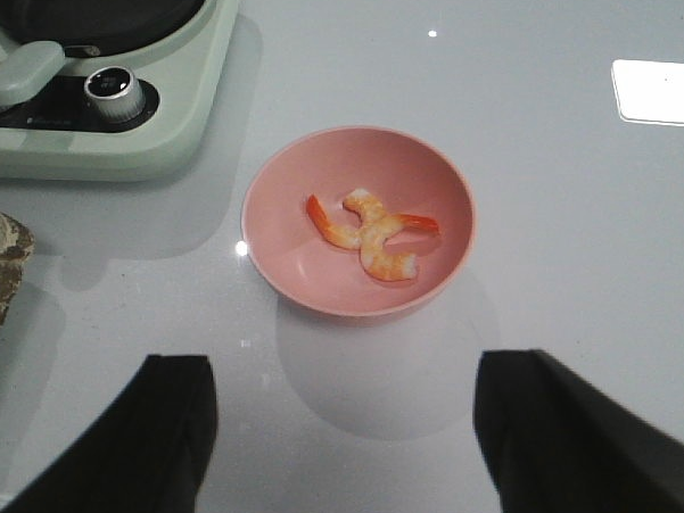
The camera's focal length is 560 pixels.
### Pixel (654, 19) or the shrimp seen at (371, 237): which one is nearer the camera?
the shrimp seen at (371, 237)

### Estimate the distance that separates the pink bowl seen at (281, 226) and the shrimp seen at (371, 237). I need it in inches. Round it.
2 in

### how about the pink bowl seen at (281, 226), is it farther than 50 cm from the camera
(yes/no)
no

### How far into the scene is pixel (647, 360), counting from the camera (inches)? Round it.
13 in

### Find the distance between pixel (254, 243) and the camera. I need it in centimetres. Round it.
32 cm

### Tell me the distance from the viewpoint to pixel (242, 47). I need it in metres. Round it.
0.49 m

